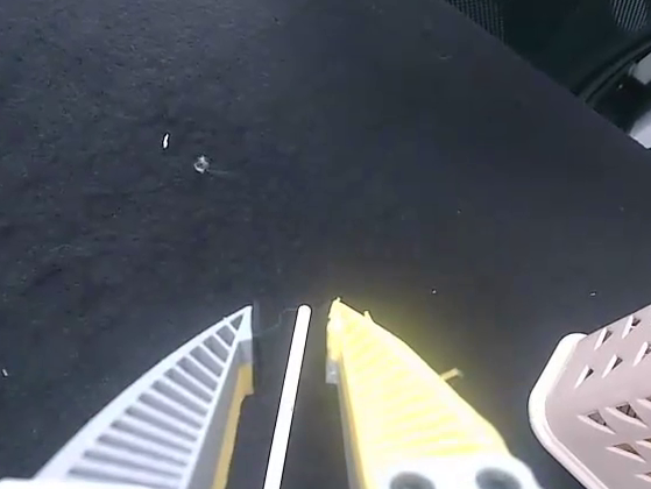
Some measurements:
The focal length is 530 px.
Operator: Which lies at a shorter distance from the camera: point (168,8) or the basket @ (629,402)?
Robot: the basket @ (629,402)
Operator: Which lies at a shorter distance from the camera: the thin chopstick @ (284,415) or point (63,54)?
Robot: the thin chopstick @ (284,415)
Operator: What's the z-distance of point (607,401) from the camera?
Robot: Close to 21.4 cm.
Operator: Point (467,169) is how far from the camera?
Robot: Roughly 31.4 cm.
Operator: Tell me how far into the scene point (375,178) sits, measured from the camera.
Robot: About 28.6 cm from the camera.
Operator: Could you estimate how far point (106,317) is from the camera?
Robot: I'd estimate 20.3 cm.
